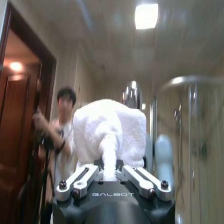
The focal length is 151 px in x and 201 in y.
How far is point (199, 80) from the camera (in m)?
1.787
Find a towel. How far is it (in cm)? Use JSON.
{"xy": [111, 126], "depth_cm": 19.1}
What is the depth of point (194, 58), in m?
2.098
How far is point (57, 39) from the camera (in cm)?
199.3
